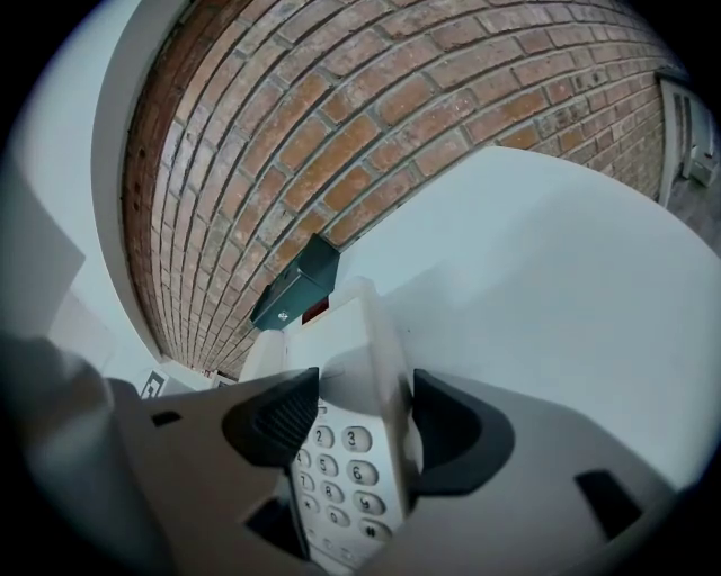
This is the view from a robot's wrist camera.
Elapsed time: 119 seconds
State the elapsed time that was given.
The elapsed time is 119 seconds.
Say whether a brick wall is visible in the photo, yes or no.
Yes, it is.
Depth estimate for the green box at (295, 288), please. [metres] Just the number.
0.297
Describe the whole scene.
A gripper with black-tipped jaws is positioned around a white telephone with a numeric keypad. A dark green box sits just beyond it near a white tabletop, and a red-brown brick wall curves across the background in the fisheye view.
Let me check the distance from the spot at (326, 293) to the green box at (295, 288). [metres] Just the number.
0.056
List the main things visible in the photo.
Gripper jaws, telephone, dark green box, white table, brick wall
